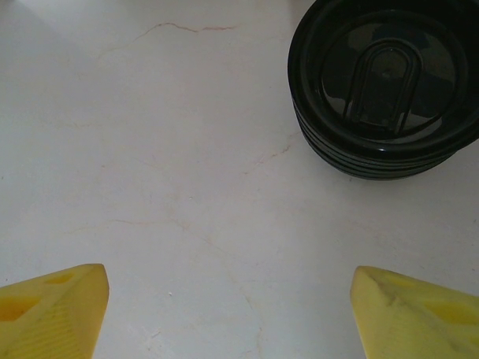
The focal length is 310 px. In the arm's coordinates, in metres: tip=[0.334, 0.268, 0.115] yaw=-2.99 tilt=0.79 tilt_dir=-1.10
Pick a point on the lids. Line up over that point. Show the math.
Lids: pixel (384, 76)
Spot straight below the gripper: (277, 269)
Error right in the picture: about 0.061 m
Error up in the picture: about 0.091 m
Picture right, in the arm's axes = (cos(yaw), sin(yaw)) = (cos(-2.99), sin(-2.99)) = (-0.989, -0.151)
Picture up, in the arm's axes = (-sin(yaw), cos(yaw)) = (0.151, -0.989)
Move = error right * picture right + error up * picture up = 0.061 * (-0.989, -0.151) + 0.091 * (0.151, -0.989) = (-0.047, -0.099) m
Target = tip + move = (0.334, 0.268) + (-0.047, -0.099) = (0.287, 0.169) m
Distance to move = sqrt((-0.047)^2 + (-0.099)^2) = 0.110 m
Lined up already (within 0.02 m)? 0.110 >= 0.02, so no
